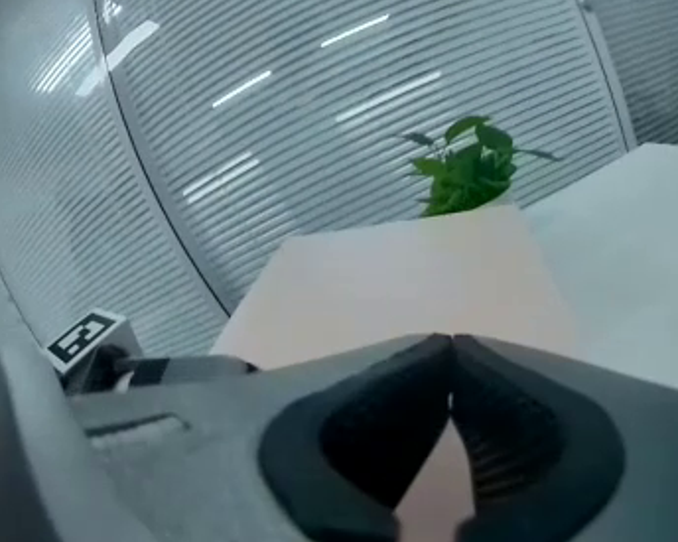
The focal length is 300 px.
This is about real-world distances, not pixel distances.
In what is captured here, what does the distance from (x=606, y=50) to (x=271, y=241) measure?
3.008ft

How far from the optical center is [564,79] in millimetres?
424

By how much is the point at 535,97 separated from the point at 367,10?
0.41 m

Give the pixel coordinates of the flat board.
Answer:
(403, 272)

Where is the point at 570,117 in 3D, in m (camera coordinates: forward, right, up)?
(0.457, 0.498, 0.327)

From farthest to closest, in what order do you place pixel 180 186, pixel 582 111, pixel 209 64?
1. pixel 180 186
2. pixel 209 64
3. pixel 582 111

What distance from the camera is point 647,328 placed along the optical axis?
0.16 m

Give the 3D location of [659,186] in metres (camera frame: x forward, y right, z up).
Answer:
(0.240, 0.428, 0.090)

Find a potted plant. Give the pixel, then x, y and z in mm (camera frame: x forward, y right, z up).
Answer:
[464, 164], at (316, 145, 124)

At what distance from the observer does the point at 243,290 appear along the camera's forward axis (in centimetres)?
81.5

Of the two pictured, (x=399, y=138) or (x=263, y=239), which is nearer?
(x=399, y=138)

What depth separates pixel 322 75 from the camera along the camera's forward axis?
0.55 meters

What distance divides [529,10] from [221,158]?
2.531 ft

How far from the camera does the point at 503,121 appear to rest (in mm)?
501

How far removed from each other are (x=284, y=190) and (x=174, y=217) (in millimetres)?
303

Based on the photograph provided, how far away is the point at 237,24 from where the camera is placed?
1.756 feet

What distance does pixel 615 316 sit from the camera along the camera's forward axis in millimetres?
191

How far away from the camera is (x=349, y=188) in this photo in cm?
64.1

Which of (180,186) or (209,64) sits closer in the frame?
(209,64)
